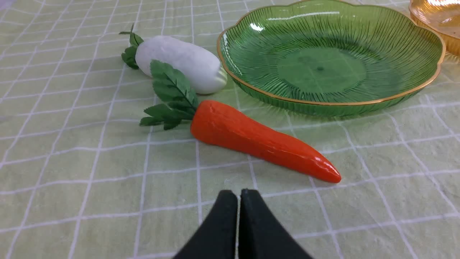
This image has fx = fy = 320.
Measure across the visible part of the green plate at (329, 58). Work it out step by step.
True size ≈ 23.5 cm
Edges: (219, 58), (443, 58)
Apparent size = 443 - 219 = 224 px
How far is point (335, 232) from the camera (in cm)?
24.0
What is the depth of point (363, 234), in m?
0.238
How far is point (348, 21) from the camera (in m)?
0.446
